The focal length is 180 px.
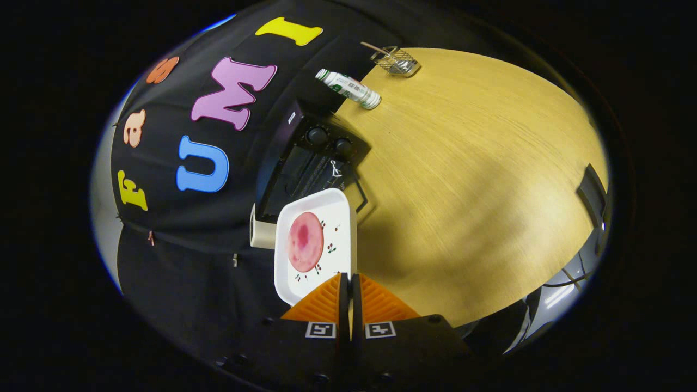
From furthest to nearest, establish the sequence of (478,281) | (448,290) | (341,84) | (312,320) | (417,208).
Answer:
(341,84)
(417,208)
(448,290)
(478,281)
(312,320)

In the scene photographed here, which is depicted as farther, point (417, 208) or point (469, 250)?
point (417, 208)

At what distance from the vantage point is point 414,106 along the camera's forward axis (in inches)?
12.91

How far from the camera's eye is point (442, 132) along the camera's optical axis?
271 millimetres

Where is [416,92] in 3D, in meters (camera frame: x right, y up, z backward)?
(0.150, 0.299, -0.324)

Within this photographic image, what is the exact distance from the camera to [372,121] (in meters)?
0.437

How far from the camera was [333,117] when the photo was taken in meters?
0.392

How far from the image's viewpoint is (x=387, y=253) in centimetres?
32.0

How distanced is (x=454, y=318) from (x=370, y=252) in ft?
0.743

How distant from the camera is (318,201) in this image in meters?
0.202

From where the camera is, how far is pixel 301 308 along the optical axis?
87 millimetres

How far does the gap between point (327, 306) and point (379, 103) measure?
0.524 meters

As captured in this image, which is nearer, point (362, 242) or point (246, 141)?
point (362, 242)

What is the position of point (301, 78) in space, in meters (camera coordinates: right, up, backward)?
(-0.216, 0.597, -0.544)

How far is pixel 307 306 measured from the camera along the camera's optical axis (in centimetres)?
9.0

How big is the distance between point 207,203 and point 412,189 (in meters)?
1.017

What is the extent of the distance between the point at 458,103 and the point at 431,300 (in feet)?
1.319

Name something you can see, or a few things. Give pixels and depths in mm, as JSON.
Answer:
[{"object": "bottle", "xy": [348, 89], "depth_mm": 363}, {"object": "white square plate", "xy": [316, 245], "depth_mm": 192}]
